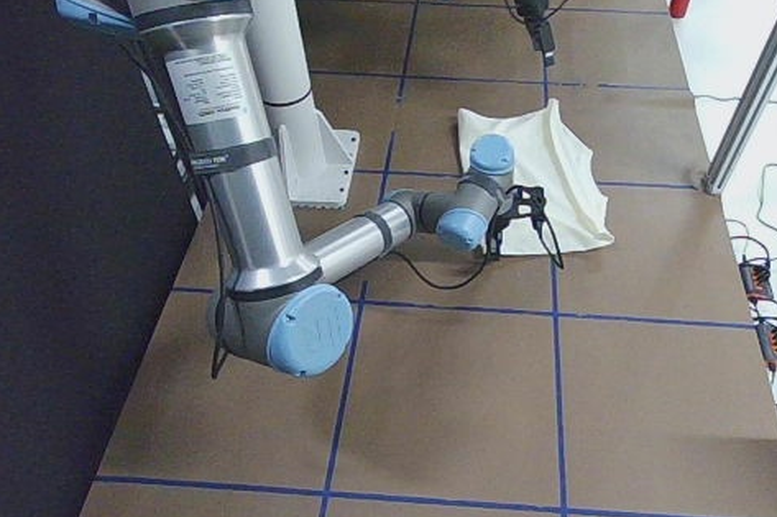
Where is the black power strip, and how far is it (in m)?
(774, 337), 1.280 m
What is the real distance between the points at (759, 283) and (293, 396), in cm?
105.1
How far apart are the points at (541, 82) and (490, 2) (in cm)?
45.2
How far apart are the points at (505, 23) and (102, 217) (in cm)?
134.3
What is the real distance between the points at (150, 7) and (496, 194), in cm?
58.1
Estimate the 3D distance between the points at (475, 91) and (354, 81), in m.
0.341
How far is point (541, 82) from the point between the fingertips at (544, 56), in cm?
29.2
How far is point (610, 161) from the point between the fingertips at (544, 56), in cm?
29.8
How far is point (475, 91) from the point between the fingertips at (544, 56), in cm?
30.5
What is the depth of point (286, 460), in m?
1.057
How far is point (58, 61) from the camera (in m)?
0.915
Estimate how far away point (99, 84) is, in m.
1.027
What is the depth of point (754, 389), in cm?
113.6
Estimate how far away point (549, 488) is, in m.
1.028
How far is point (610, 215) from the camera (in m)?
1.391
